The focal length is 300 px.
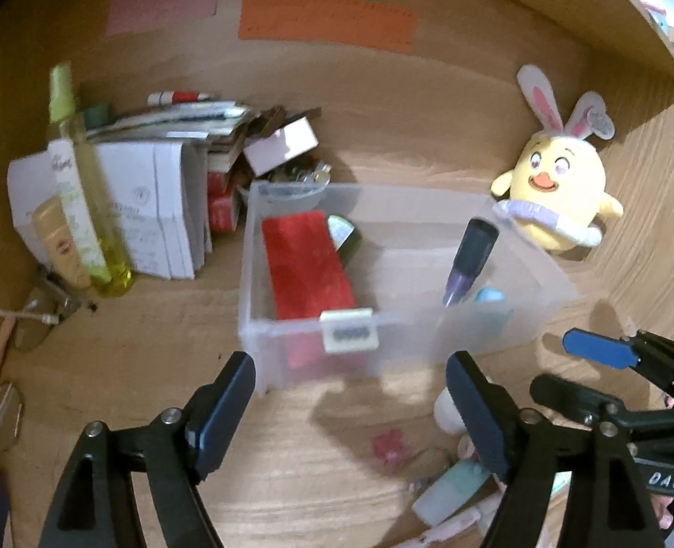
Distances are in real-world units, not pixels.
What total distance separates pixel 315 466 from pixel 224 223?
9.53 inches

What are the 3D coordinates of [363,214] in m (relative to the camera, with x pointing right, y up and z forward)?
(0.026, 0.059, 0.292)

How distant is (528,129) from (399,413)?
1.507 ft

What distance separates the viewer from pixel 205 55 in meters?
0.252

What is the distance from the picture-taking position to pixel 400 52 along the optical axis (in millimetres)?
285

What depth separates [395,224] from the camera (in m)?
0.309

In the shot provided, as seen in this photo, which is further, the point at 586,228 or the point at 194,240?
the point at 586,228

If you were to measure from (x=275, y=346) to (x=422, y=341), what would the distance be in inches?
3.71

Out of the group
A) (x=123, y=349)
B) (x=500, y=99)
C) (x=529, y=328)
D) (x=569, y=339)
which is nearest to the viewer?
(x=569, y=339)

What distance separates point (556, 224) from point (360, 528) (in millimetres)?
373

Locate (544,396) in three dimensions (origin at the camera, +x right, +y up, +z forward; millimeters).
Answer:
(108, -65, 119)

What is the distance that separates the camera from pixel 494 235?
0.201 meters

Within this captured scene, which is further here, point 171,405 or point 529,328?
point 529,328

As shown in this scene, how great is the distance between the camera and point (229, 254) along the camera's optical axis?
11.64 inches

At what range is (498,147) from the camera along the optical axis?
388mm

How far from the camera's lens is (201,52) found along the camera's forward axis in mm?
248

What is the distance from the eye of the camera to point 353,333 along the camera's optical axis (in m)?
0.157

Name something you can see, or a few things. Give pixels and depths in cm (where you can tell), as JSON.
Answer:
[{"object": "clear plastic bin", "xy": [313, 342]}, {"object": "red packet", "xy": [303, 265], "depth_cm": 22.2}, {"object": "black-capped purple tube", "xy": [470, 255], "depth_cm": 21.5}, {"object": "pink clip", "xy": [390, 449], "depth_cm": 16.7}, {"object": "teal tape roll", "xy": [490, 296]}, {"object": "yellow-green spray bottle", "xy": [85, 182]}]
